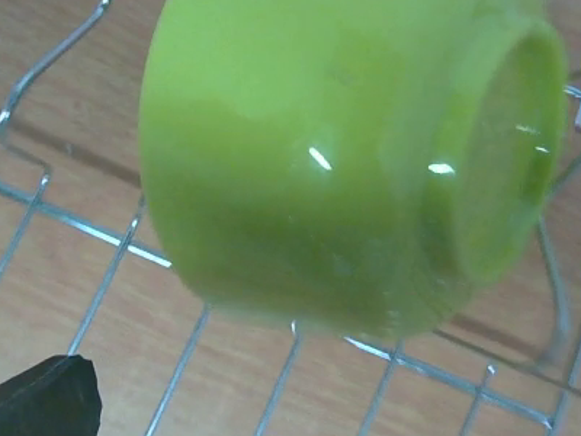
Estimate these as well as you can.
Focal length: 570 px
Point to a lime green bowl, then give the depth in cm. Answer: (330, 103), 10 centimetres
